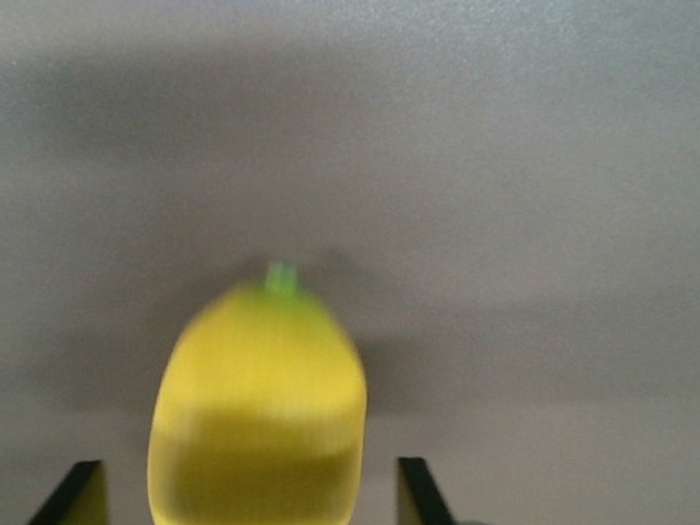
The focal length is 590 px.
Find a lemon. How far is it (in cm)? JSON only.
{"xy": [258, 426], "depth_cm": 15.1}
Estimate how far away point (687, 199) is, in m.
0.17
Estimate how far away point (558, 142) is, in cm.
17.0
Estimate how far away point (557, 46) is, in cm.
16.0
